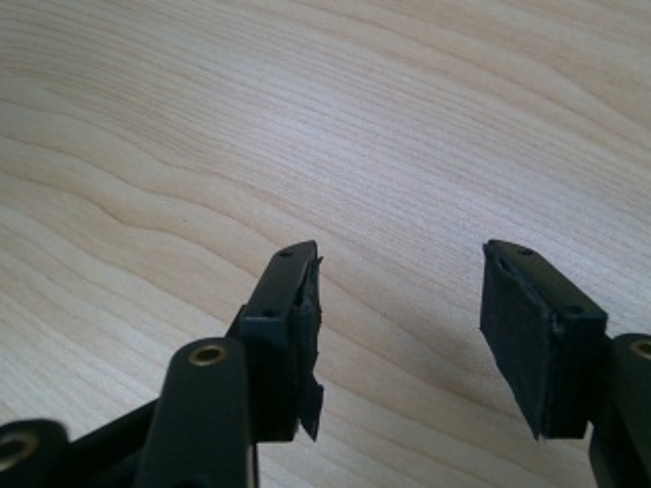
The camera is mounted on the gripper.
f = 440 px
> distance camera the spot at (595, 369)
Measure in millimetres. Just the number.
66
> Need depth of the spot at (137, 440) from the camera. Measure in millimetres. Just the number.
66
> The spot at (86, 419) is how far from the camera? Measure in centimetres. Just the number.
14.8
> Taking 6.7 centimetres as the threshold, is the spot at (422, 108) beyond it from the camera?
yes
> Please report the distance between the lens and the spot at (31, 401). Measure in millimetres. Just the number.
153
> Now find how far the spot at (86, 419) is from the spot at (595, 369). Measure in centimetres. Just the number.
14.9
